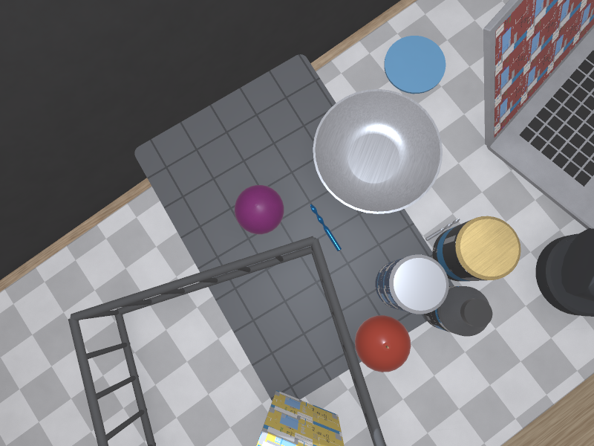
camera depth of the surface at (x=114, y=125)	102.0 cm
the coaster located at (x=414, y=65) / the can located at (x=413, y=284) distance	34.3 cm
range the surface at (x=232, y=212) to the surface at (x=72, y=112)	47.4 cm
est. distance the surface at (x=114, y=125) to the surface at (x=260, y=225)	61.0 cm
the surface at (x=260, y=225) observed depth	58.4 cm
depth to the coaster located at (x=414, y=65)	66.2 cm
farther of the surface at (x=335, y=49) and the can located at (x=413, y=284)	the surface at (x=335, y=49)
